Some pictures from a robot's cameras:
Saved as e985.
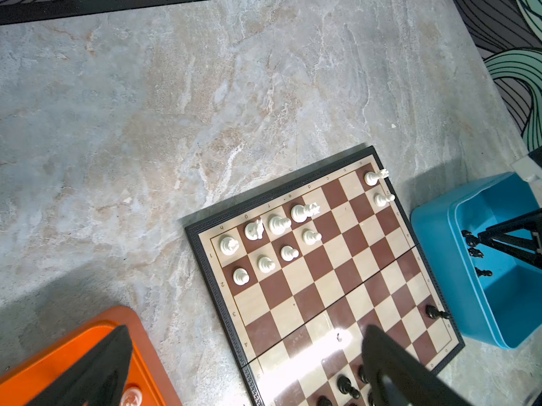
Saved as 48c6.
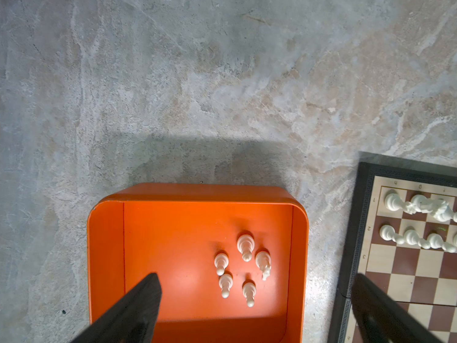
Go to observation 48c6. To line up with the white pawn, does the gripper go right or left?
Right.
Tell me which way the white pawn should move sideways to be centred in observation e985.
Left.
